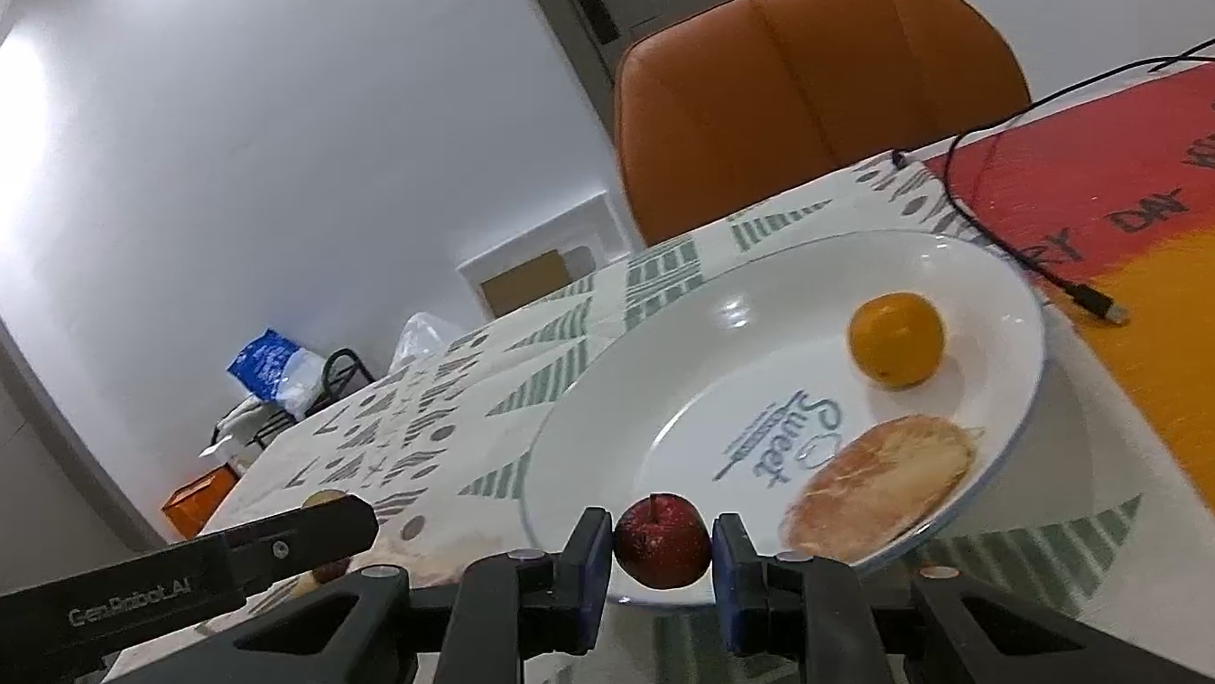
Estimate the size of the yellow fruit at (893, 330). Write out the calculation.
Real size ≈ 3.4 cm
Opposite edges: (882, 296), (912, 385)
Size in the image = sqrt((912 - 882)^2 + (385 - 296)^2) = 94 px
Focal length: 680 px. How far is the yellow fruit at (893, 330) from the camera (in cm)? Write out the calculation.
Distance from the camera = focal length * real size / size in the image = 680 * 3.4 / 94 = 24.6 cm
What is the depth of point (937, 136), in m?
0.695
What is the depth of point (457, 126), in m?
1.612
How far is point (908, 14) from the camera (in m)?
0.654
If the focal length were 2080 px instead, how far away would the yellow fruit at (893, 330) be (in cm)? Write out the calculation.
Distance from the camera = focal length * real size / size in the image = 2080 * 3.4 / 94 = 75.2 cm
